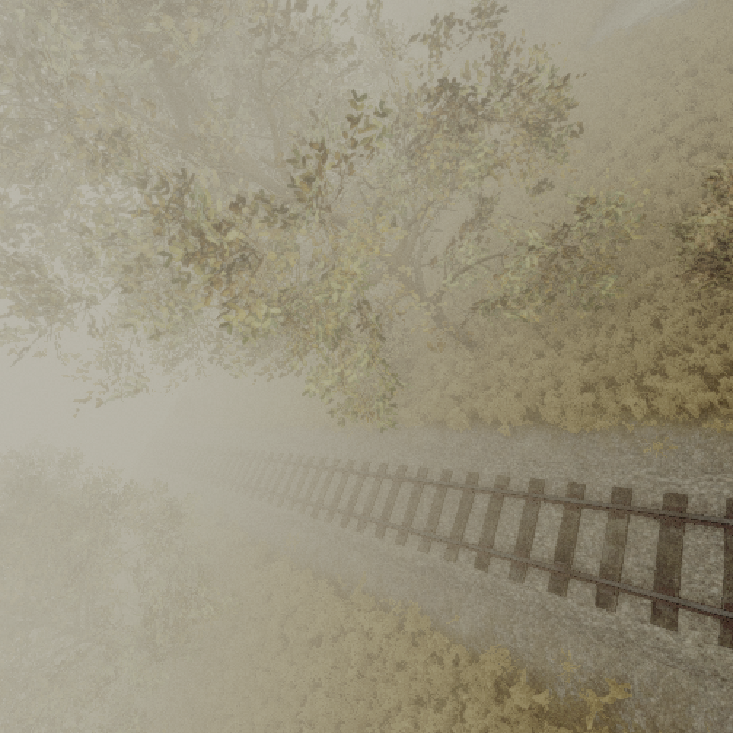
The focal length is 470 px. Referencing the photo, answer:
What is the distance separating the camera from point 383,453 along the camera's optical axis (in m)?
17.5

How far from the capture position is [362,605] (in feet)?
48.2

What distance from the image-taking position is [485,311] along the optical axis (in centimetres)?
1248

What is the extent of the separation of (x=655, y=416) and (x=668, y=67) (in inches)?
575

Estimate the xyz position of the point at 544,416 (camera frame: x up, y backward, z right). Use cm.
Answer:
(-135, -1310, 492)

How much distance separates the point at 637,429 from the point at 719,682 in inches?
195

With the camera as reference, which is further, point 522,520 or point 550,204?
point 550,204

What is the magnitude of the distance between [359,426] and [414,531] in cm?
678

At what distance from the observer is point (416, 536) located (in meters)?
14.2

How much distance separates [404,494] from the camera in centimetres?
1547

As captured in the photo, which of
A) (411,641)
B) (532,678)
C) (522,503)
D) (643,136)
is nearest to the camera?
(532,678)

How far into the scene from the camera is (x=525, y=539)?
1146 cm

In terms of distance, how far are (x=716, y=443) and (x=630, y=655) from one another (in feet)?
14.6

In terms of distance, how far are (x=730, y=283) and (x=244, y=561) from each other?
20.6 meters

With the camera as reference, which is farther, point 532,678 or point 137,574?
point 137,574

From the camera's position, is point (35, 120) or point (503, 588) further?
point (503, 588)

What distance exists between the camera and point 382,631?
44.7 ft

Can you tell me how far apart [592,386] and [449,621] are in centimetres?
732

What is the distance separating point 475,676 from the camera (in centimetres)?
1114

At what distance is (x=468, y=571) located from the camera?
12.2 meters

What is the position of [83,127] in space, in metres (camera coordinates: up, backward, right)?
(3.88, -7.33, -4.58)

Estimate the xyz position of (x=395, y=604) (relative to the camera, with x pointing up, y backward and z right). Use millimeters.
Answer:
(-6863, -13788, 833)

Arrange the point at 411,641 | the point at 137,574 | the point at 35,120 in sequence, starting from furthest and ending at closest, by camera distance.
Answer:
the point at 137,574
the point at 411,641
the point at 35,120
